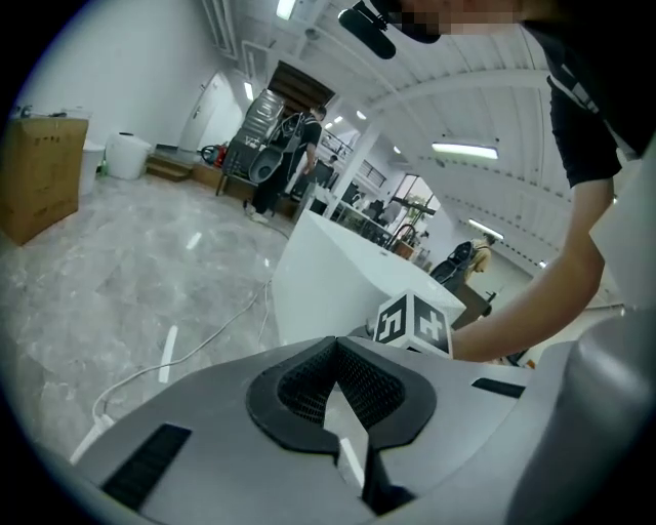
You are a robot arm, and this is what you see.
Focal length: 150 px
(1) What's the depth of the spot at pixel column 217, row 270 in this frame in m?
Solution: The camera is 0.85 m from the spot at pixel column 217, row 270.
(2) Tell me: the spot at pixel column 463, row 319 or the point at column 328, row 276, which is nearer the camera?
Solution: The point at column 328, row 276 is the nearer one.
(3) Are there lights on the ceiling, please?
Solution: Yes, there are.
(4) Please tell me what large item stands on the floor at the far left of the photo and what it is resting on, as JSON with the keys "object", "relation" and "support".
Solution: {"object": "cardboard box", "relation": "on", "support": "floor"}
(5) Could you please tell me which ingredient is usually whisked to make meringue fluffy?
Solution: Egg whites
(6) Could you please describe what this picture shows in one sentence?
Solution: A fisheye view over a grey gripper with black jaws shows a bright indoor workspace with a shiny grey floor, a large cardboard box, a white surface and several people.
